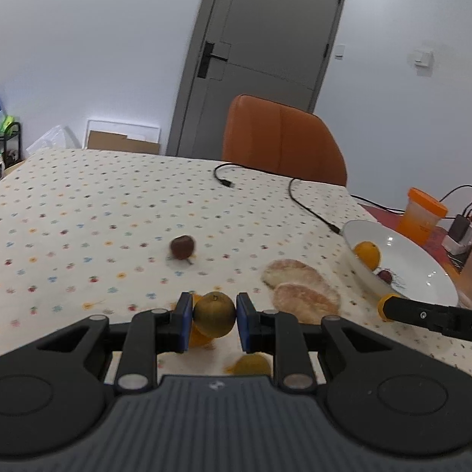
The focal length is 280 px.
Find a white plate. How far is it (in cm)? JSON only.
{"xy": [419, 277], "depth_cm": 34.9}
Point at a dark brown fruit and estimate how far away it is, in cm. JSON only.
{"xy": [182, 247], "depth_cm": 27.2}
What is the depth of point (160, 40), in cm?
131.6
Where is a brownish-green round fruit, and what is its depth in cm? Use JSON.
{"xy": [215, 310], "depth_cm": 12.9}
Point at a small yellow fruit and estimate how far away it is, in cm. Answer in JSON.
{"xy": [365, 250], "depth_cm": 31.8}
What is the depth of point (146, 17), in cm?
122.0
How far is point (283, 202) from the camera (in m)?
0.474
